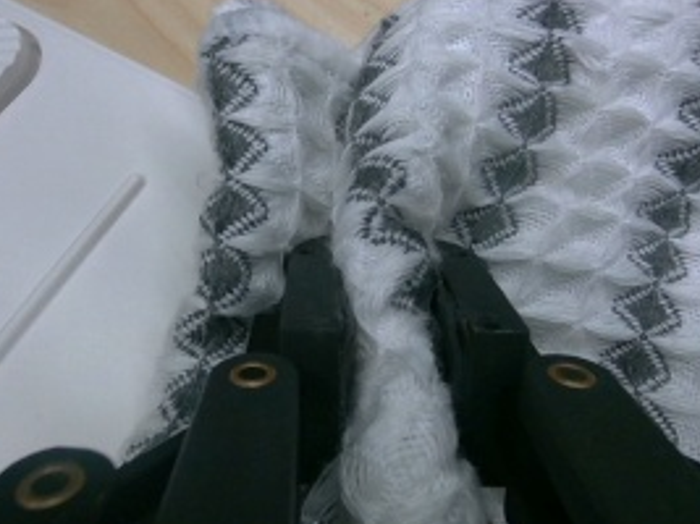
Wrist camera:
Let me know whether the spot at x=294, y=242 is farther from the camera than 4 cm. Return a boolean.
True
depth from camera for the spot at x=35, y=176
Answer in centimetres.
13.2 cm.
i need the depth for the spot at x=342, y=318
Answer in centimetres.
About 7.7 cm.
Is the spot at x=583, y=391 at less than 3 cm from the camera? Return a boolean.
False
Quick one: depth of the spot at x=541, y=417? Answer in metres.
It's 0.065 m away.
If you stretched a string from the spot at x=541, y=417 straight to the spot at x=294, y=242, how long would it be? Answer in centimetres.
4.7 cm or so.
